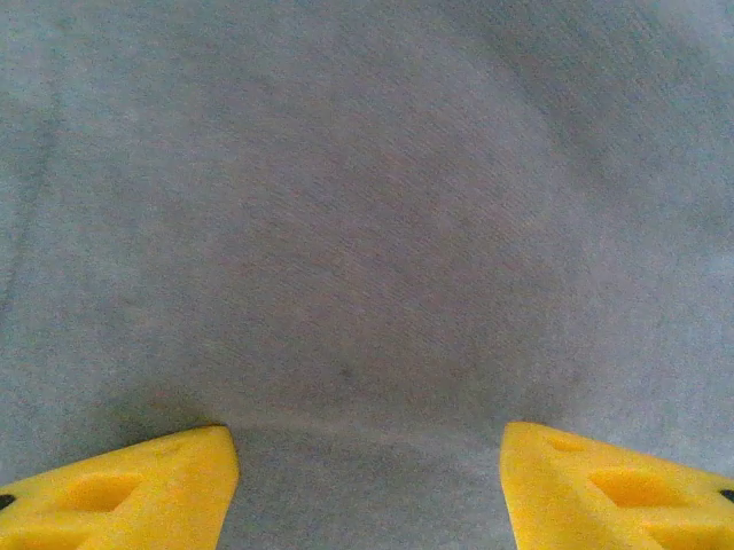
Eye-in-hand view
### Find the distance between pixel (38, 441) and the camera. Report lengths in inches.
Roughly 3.4 in.

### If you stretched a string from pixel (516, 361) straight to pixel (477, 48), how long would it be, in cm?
Roughly 6.4 cm.

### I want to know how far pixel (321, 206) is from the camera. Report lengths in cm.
Roughly 8.4 cm.

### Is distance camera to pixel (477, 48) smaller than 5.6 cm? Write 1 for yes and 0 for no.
0

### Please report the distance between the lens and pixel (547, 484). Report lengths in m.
Roughly 0.071 m.

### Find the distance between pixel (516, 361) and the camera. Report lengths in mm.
Roughly 98 mm.

